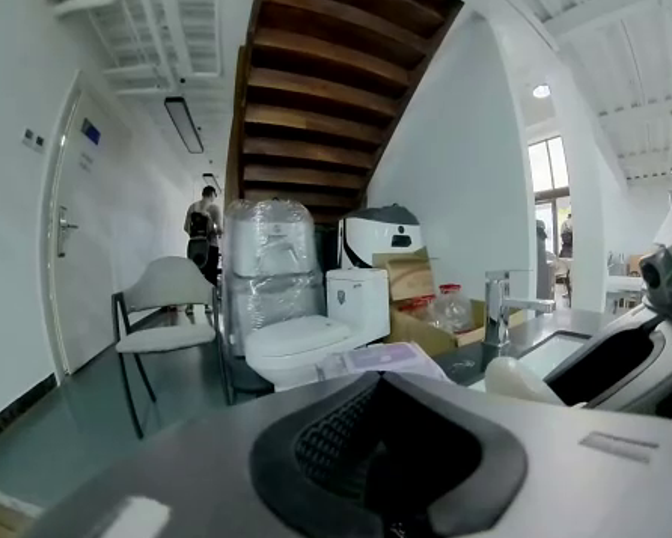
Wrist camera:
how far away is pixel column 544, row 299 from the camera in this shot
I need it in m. It's 1.378 m away.
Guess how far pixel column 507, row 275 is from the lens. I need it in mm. Roughly 414 mm from the viewpoint.
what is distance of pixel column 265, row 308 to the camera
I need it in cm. The depth is 128.1 cm.
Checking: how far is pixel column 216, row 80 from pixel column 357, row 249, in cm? About 234.9 cm apart.
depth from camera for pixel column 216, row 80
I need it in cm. About 186.7 cm.
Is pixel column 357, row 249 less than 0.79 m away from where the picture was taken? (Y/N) N.
